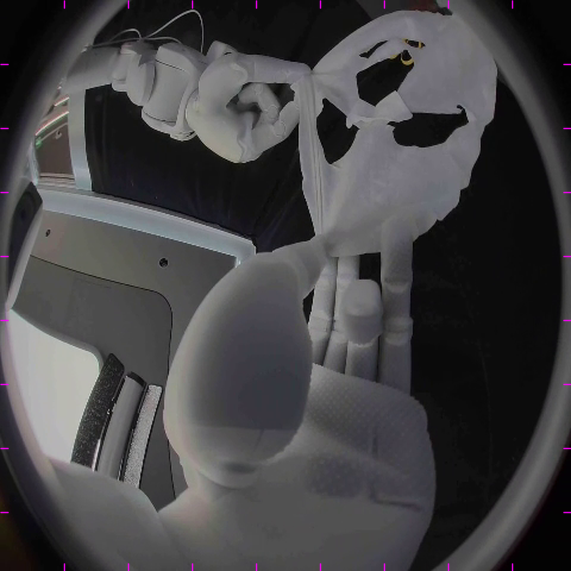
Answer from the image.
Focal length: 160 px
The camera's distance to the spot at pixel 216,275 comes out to 1.2 meters.
